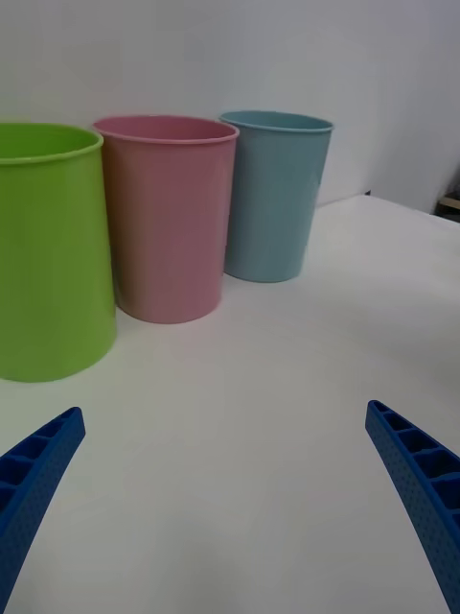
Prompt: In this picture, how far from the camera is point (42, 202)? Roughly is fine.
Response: Around 12 in.

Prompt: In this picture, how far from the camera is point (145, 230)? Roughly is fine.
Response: Around 16 in.

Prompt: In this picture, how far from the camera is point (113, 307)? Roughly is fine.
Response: Around 17 in.

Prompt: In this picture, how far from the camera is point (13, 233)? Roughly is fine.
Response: Around 12 in.

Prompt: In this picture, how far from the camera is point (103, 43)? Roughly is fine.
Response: Around 17 in.

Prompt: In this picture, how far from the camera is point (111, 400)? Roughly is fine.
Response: Around 15 in.

